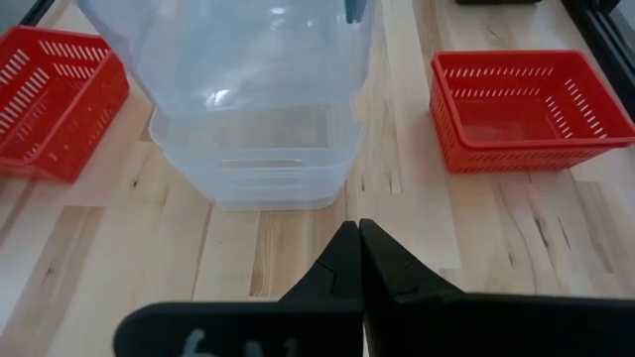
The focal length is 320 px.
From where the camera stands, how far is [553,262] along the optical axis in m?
0.28

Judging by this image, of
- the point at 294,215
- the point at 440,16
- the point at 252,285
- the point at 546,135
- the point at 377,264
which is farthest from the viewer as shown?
the point at 440,16

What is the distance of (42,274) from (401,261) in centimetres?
31.2

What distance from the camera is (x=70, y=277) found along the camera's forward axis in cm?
25.9

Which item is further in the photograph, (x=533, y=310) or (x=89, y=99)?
(x=89, y=99)

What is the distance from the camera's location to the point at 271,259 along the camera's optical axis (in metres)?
0.27

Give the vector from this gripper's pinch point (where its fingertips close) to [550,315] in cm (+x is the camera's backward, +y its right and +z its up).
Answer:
(7.5, 1.4, 0.4)

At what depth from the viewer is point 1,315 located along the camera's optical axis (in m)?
0.24

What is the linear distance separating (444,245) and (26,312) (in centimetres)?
34.1

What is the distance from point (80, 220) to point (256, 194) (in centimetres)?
16.4

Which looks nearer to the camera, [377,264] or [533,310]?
[533,310]

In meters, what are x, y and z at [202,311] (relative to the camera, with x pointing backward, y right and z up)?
(-0.034, -0.012, -0.014)

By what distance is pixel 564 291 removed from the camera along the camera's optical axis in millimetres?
265

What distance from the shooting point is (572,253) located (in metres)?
0.28

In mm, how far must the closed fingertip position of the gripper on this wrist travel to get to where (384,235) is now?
19

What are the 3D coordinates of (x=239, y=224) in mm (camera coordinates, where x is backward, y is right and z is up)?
(-285, -70, -39)

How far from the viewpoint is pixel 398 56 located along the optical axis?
15.87 inches

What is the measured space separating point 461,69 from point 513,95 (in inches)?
3.04

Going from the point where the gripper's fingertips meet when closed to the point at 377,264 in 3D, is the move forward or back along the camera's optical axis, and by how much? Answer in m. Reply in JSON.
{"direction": "back", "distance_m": 0.036}

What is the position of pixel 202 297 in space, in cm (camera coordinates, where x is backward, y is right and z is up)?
(-25.3, -9.2, -9.3)

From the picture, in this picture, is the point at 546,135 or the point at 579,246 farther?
the point at 546,135

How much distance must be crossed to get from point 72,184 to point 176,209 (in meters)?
0.11

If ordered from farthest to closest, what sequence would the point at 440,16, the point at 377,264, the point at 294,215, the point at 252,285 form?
the point at 440,16 > the point at 294,215 > the point at 252,285 > the point at 377,264

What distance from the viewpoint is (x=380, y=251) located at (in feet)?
0.26

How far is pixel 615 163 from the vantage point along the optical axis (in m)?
0.33

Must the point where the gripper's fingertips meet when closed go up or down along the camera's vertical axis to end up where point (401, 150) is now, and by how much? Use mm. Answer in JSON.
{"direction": "up", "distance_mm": 50}

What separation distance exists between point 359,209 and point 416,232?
5.4cm
